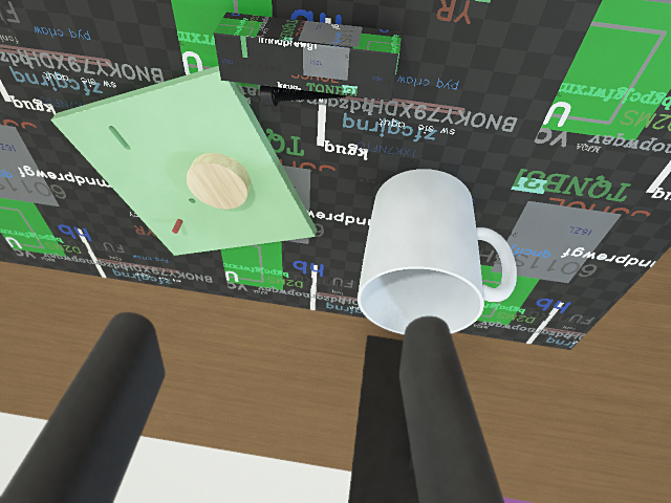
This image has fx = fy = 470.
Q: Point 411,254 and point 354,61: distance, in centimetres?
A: 12
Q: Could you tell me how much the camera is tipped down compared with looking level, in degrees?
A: 39
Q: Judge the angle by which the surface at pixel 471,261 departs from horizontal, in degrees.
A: 88
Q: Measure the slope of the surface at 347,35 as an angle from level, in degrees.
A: 90
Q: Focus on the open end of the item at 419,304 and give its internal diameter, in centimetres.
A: 8
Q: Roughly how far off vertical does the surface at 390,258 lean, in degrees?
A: 1
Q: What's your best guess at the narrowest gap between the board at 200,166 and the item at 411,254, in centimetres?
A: 6
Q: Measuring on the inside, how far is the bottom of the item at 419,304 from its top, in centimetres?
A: 9
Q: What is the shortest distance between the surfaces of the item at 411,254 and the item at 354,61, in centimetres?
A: 8
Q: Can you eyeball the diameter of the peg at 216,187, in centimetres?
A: 5
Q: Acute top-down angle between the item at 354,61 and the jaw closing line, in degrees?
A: 1
